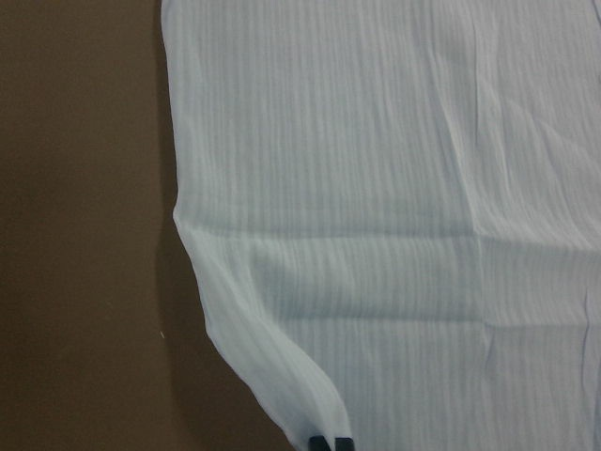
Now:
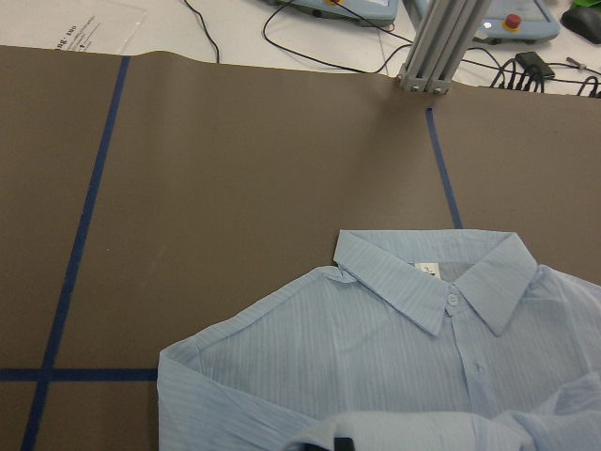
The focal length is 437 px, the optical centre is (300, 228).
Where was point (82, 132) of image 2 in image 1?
out of view
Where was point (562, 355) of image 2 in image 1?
out of view
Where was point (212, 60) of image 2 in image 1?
out of view
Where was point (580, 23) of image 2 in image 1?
out of view
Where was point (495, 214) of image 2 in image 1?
out of view
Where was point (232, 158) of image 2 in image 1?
out of view
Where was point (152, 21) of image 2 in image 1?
out of view
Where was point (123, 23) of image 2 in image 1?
out of view
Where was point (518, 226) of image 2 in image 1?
out of view
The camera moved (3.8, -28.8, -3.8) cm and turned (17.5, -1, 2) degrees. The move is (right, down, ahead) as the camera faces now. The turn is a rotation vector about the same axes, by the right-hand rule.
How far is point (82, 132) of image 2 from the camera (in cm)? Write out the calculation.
Same point in image 1: out of view, so can't triangulate
Estimated depth ≈ 49.1 cm
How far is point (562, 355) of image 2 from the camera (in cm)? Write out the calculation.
Same point in image 1: out of view, so can't triangulate
Estimated depth ≈ 42.2 cm
